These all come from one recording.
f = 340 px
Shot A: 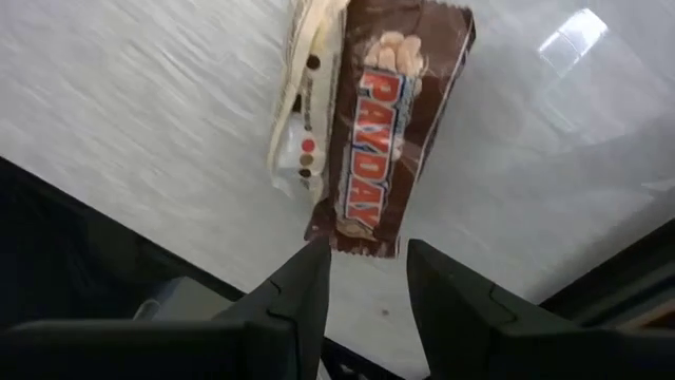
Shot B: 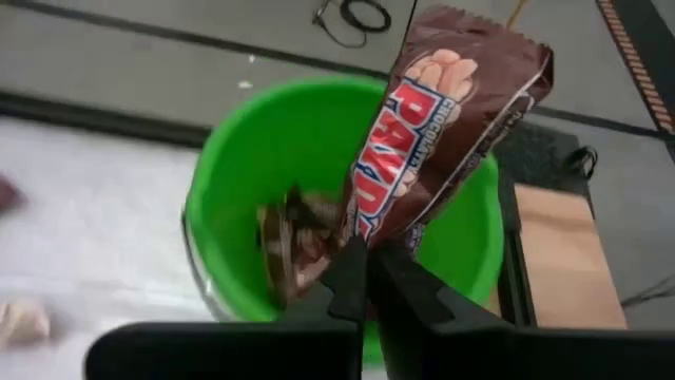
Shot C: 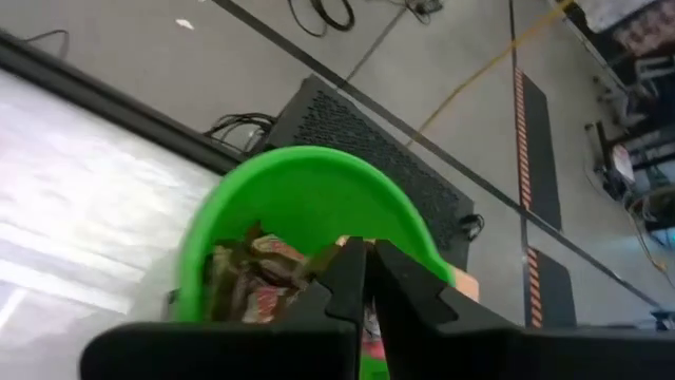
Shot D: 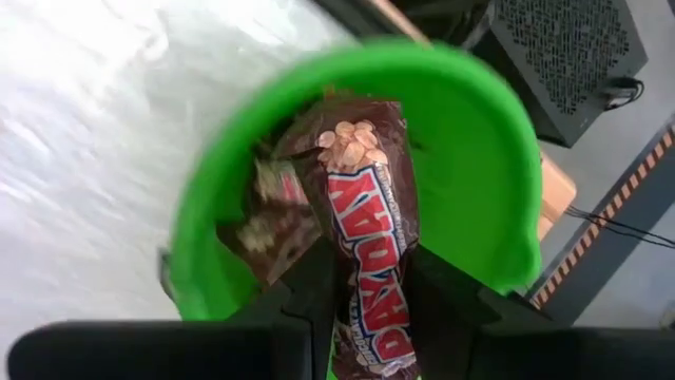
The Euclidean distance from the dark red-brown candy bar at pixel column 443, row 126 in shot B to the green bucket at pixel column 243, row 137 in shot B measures 0.14 m.
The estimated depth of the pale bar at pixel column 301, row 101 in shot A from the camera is 0.12 m.
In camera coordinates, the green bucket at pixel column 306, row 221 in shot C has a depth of 0.26 m.
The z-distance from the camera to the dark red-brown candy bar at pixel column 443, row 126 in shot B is 0.09 m.
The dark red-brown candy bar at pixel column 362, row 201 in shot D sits 0.09 m from the camera.
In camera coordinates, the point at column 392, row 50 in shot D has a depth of 0.12 m.
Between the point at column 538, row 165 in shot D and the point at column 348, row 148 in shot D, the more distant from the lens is the point at column 538, row 165 in shot D.
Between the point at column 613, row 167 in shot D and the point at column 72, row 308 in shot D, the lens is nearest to the point at column 72, row 308 in shot D.
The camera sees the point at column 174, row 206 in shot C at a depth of 0.28 m.
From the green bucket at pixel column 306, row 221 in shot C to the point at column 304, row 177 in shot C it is 0.05 m.
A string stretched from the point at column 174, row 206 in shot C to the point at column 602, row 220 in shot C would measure 3.46 m.
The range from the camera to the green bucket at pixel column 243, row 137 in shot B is 0.20 m.
